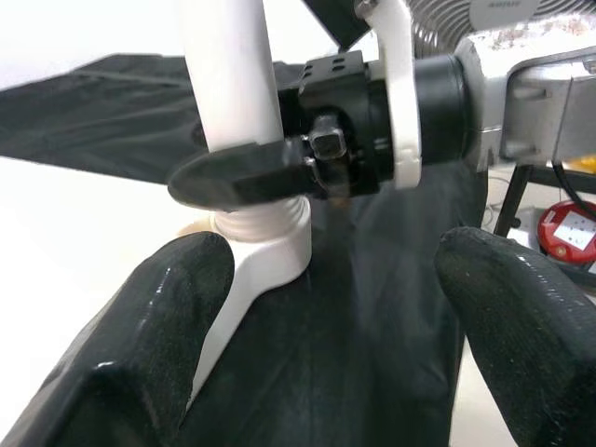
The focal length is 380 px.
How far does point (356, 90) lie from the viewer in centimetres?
13.7

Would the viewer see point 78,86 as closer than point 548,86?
No

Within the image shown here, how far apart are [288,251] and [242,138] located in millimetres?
74

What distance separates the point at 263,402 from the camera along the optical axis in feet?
0.555

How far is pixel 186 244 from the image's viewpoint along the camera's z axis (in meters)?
0.085

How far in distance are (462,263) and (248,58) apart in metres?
0.111

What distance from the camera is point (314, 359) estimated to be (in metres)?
0.183

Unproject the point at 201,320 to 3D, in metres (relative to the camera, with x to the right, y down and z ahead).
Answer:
(-0.021, 0.021, 0.080)

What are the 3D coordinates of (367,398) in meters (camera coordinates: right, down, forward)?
(0.028, 0.077, 0.166)

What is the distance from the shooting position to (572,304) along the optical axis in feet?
0.202

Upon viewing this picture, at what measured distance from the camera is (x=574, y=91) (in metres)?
0.129

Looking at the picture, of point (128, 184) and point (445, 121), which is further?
point (128, 184)

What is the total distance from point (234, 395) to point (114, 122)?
1.138 ft

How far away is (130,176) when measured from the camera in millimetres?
315

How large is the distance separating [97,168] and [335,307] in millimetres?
254

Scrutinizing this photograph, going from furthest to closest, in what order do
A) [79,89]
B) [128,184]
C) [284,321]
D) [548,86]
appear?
[79,89] → [128,184] → [284,321] → [548,86]

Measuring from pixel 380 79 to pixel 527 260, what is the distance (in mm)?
94

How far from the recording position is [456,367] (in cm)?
17.7

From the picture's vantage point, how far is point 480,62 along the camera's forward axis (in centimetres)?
13.2

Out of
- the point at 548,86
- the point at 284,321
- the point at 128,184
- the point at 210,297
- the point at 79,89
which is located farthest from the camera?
the point at 79,89

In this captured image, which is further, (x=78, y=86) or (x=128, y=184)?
(x=78, y=86)

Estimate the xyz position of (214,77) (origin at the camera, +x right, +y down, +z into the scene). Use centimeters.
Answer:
(-3.5, -5.7, 14.8)

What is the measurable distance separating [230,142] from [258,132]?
13 millimetres
